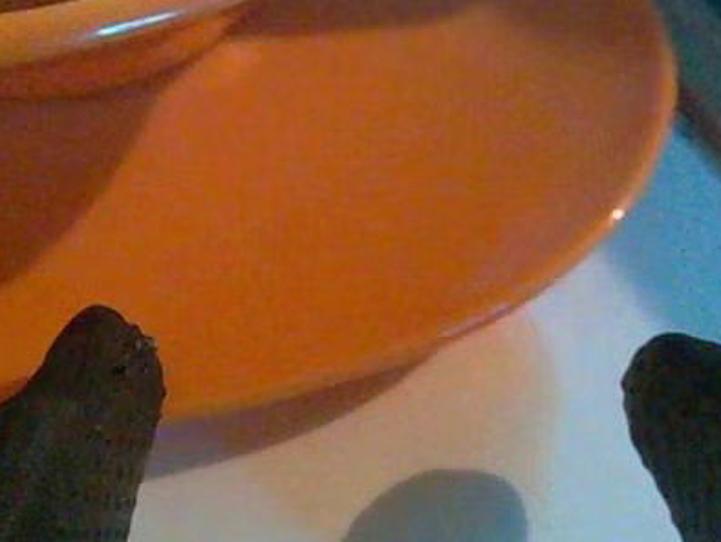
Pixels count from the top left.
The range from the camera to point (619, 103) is 14 cm.
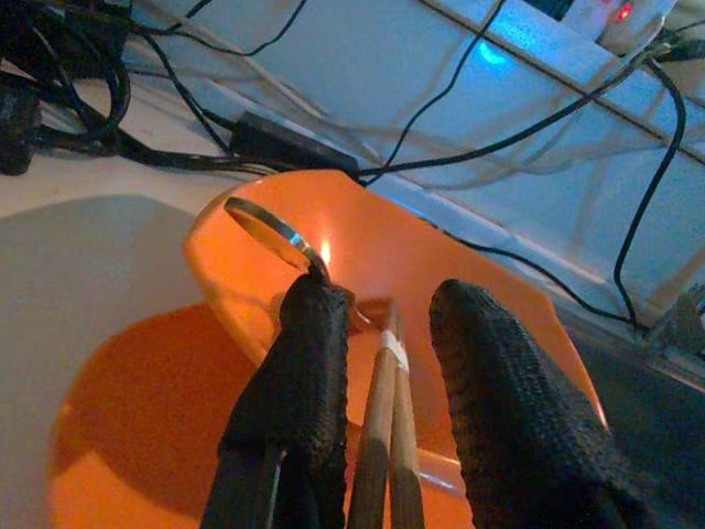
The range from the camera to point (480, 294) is 9 cm.
